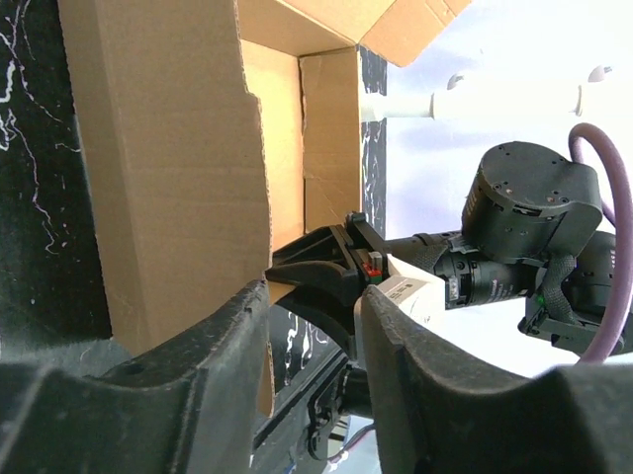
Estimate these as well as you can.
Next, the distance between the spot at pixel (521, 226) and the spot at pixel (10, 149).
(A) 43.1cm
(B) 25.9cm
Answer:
(B)
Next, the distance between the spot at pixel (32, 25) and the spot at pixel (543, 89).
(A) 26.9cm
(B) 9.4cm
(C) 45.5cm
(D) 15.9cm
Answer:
(C)
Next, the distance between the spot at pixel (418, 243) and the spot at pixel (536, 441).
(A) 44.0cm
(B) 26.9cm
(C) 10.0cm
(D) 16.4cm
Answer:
(B)
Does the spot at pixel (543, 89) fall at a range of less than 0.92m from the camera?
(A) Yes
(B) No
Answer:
(A)
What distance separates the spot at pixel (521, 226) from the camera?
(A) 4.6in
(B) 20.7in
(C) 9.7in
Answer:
(C)
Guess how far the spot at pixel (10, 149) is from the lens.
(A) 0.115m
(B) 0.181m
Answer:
(B)
